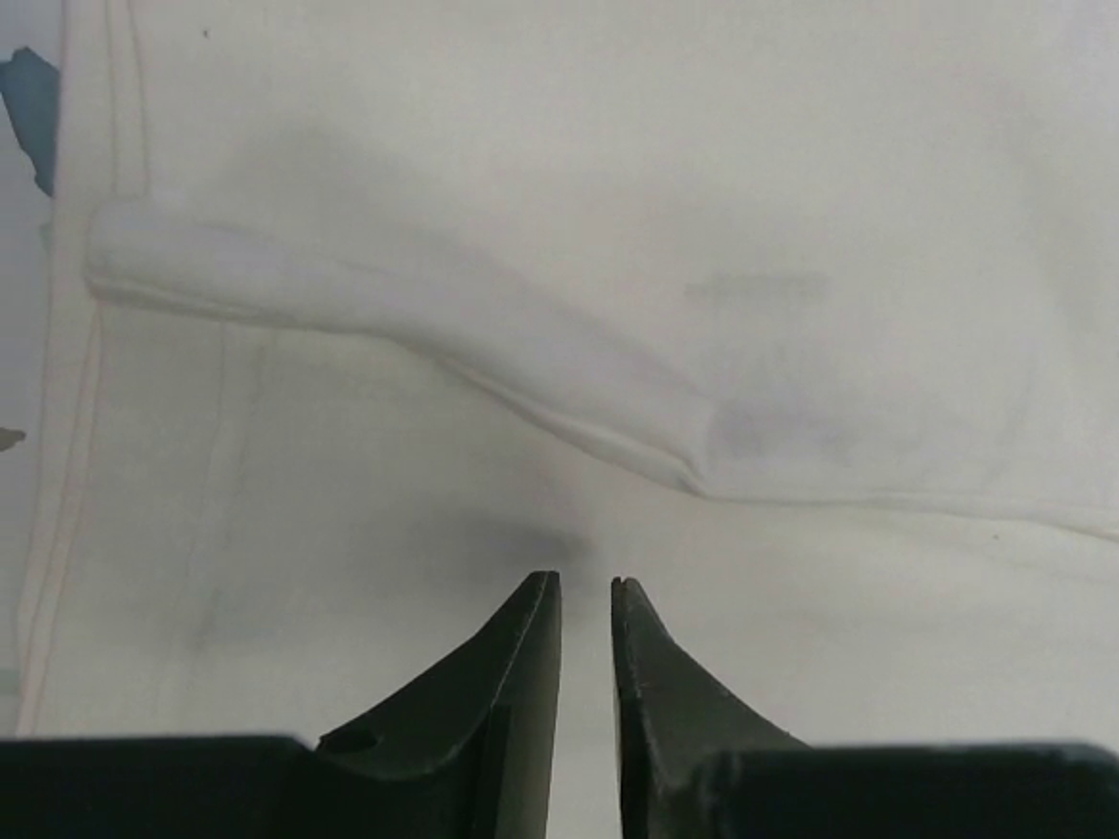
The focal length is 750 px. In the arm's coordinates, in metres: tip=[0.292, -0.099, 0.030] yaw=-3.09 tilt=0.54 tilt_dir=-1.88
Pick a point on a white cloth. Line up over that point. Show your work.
White cloth: pixel (288, 506)
Spot straight below the gripper: (569, 546)
Error right in the image ≈ -0.057 m
Error up in the image ≈ 0.014 m
Image right, in the arm's axes = (cos(yaw), sin(yaw)) = (cos(-3.09), sin(-3.09)) = (-0.999, -0.052)
Image up, in the arm's axes = (-sin(yaw), cos(yaw)) = (0.052, -0.999)
Move = error right × image right + error up × image up = -0.057 × (-0.999, -0.052) + 0.014 × (0.052, -0.999) = (0.058, -0.011) m
Goal = tip + move = (0.292, -0.099) + (0.058, -0.011) = (0.350, -0.110) m
Distance to move = √(0.058² + (-0.011)²) = 0.059 m
Lined up before the move (within 0.02 m)? 0.059 ≥ 0.02, so no
